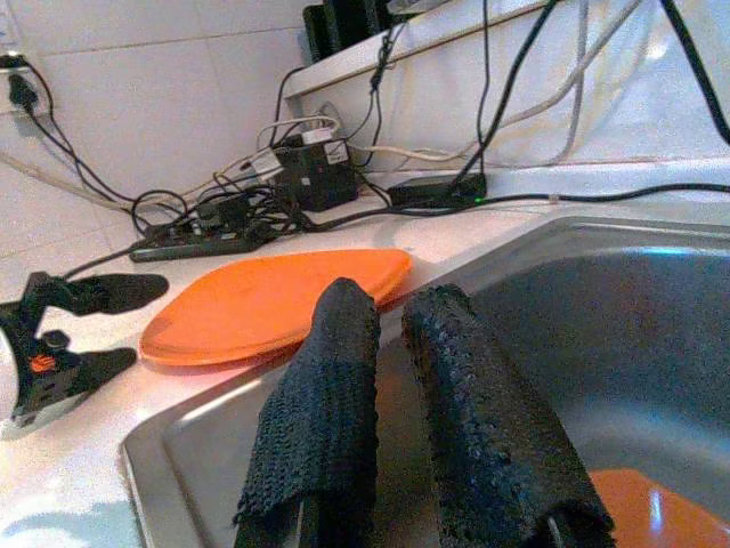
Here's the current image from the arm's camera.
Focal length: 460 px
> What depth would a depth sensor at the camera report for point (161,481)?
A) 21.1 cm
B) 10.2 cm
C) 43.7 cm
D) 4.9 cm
A)
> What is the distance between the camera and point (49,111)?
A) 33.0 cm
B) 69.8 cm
B)
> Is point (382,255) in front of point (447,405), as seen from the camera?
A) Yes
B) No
B)
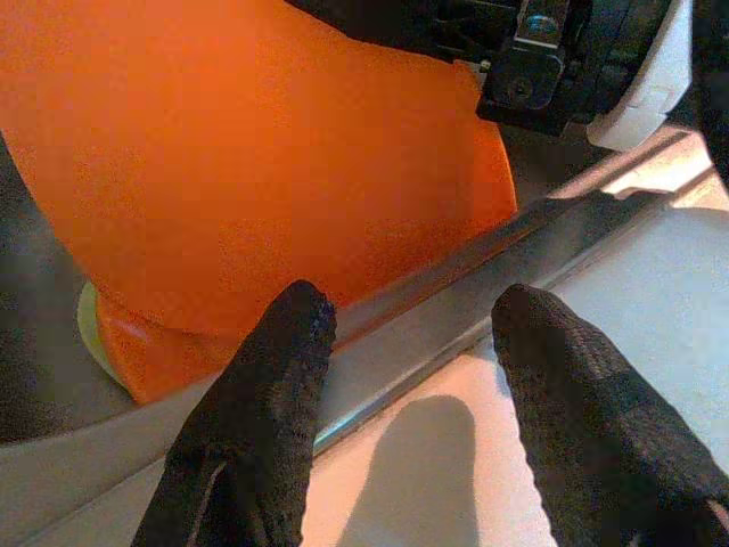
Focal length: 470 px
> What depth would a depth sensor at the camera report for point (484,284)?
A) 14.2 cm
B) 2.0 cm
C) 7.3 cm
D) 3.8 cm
A)
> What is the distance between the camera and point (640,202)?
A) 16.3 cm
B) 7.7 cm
A)
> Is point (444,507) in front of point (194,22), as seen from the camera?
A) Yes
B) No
A)
